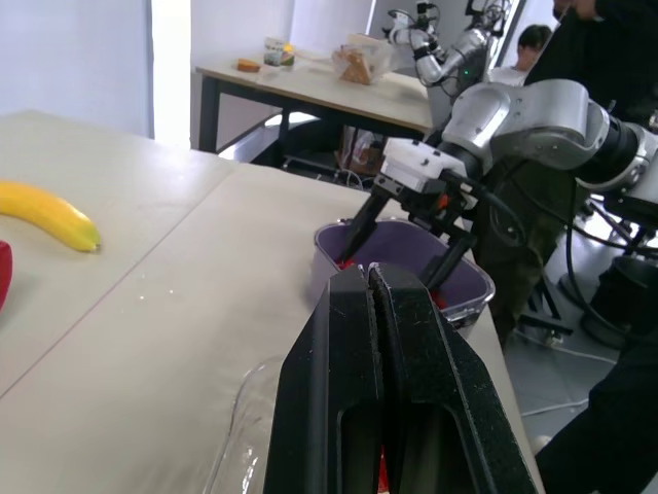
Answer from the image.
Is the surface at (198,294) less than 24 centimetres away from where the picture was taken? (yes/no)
No
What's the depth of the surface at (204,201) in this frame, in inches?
Roughly 21.9 inches.
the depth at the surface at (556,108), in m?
Approximately 0.310 metres.
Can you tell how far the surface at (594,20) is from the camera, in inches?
I'd estimate 32.7 inches.
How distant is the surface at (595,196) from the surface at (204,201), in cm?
The distance is about 46.9 centimetres.
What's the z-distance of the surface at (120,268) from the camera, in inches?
16.1 inches.
